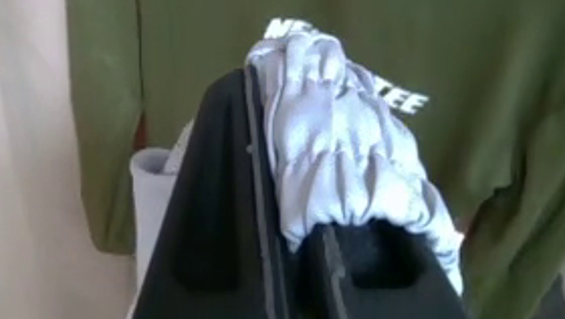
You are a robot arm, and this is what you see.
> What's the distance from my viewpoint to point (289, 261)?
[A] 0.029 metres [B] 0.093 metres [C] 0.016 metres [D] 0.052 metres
[B]
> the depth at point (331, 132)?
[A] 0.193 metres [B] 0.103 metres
[B]
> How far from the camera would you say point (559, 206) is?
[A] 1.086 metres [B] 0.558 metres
[B]
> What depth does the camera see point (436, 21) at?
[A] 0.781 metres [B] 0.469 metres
[B]
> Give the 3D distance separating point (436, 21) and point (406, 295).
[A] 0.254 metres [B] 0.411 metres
[B]
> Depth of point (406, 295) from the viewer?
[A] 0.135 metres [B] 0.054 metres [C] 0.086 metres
[C]
